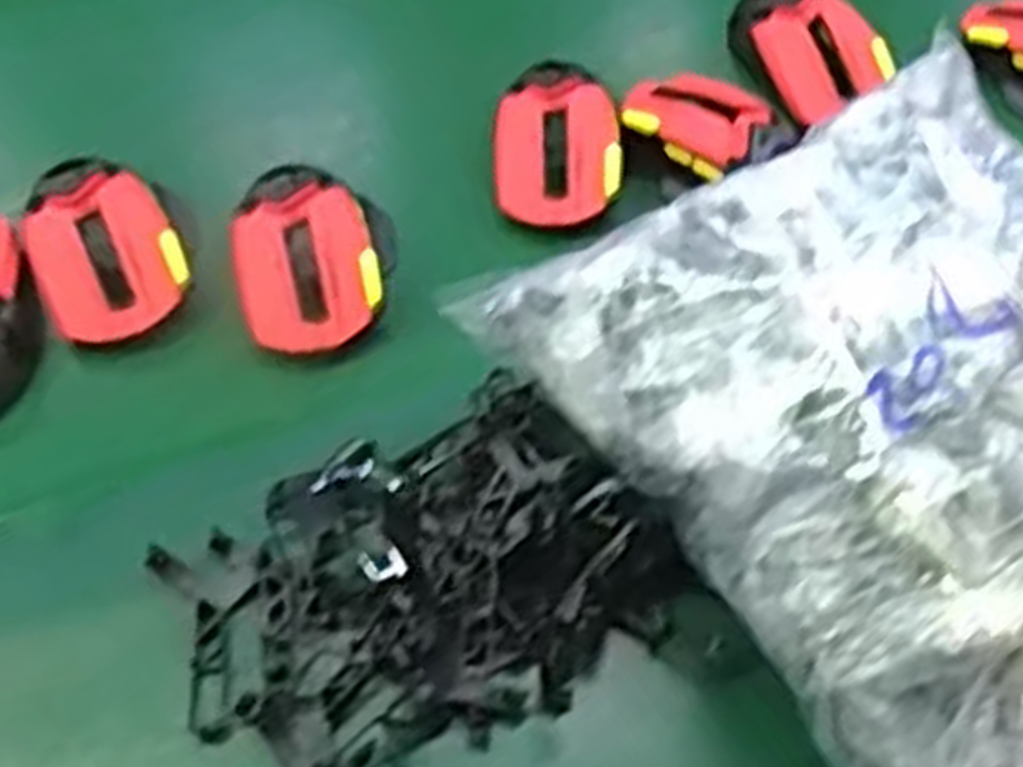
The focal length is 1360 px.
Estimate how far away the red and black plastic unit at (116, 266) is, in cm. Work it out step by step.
Opposite edges: (65, 163), (142, 341)
Physical span ~ 9.3 cm
Span in pixels = sqrt((142 - 65)**2 + (341 - 163)**2) = 194 px
Depth = focal length * physical span / span in pixels = 1360 * 9.3 / 194 = 65.2 cm
